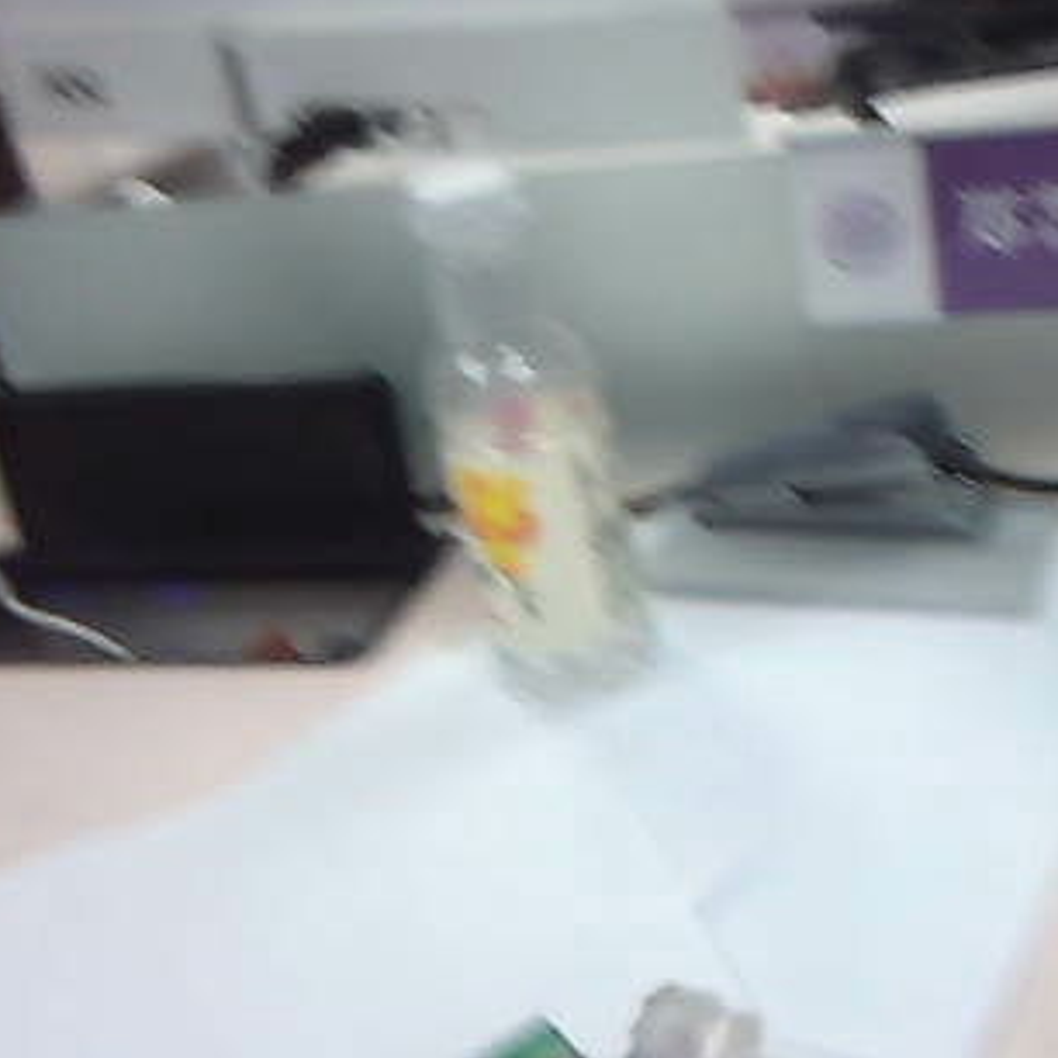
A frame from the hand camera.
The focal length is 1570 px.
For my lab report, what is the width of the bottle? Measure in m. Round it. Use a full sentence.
A grasp on the bottle requires a jaw opening of about 0.06 m.
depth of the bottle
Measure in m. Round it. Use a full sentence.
From where the picture was taken, the bottle is about 0.58 m away.
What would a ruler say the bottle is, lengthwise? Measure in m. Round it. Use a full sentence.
At its longest, the bottle measures roughly 0.21 m.
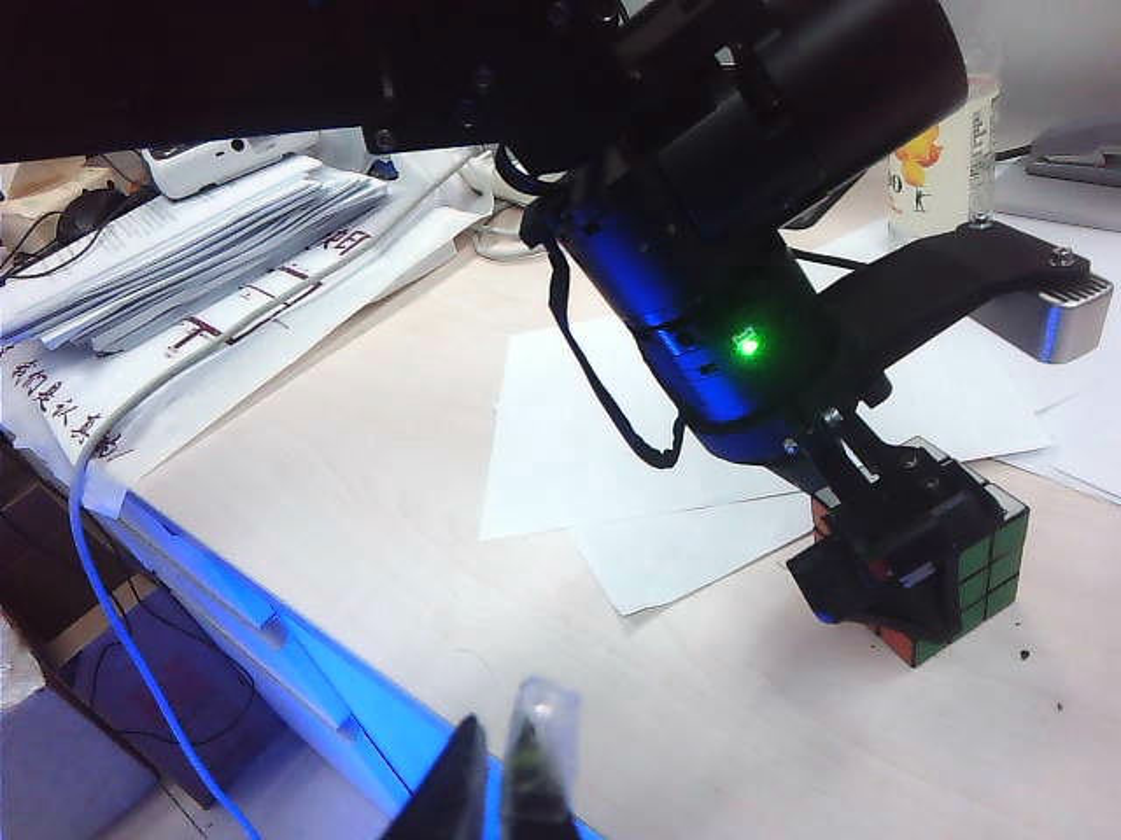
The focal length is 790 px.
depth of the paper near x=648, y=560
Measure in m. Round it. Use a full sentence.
From where the picture was taken, the paper near x=648, y=560 is about 0.40 m away.
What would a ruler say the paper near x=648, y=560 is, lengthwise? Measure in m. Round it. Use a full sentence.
At its longest, the paper near x=648, y=560 measures roughly 0.10 m.
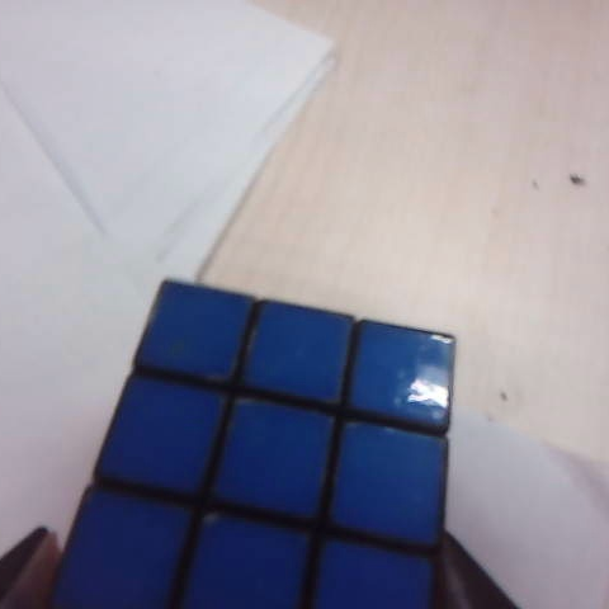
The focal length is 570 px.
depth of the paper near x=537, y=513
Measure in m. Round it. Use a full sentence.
From where the picture was taken, the paper near x=537, y=513 is about 0.15 m away.
